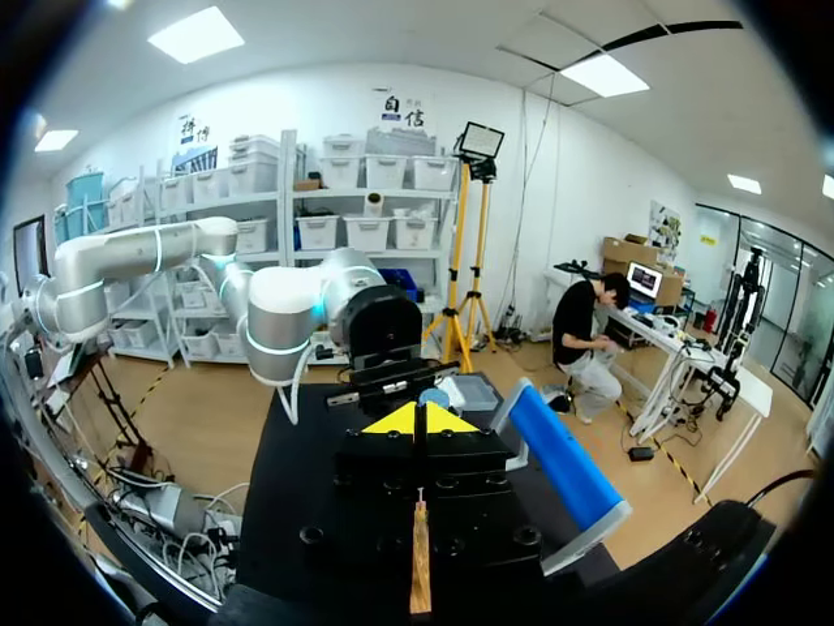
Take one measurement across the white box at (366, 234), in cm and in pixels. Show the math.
True size ≈ 25.2 cm
Endpoints: (347, 233), (386, 235)
Apparent size = sqrt((386 - 347)^2 + (235 - 233)^2) = 39 px
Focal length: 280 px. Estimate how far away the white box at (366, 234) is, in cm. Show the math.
Depth = focal length * true size / apparent size = 280 * 25.2 / 39 = 180.9 cm
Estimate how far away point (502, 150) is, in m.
2.22
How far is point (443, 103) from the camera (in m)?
1.96
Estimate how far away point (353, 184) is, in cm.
169.4
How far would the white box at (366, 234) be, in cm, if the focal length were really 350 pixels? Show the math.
Depth = focal length * true size / apparent size = 350 * 25.2 / 39 = 226.2 cm
